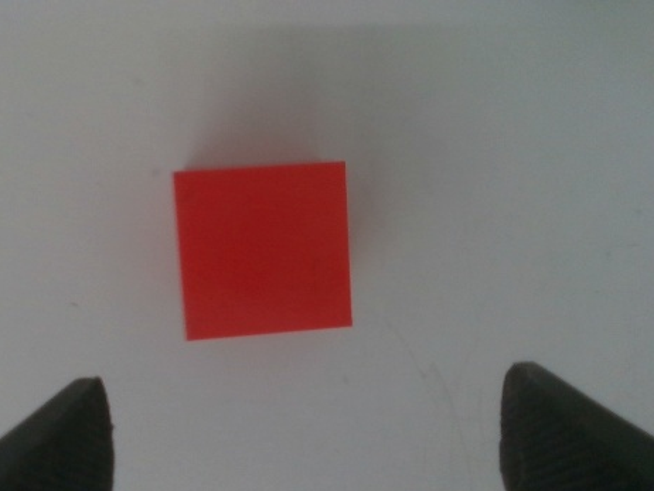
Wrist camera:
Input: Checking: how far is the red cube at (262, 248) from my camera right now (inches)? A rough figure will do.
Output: 7in
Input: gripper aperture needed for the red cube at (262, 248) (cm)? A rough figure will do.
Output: 5cm
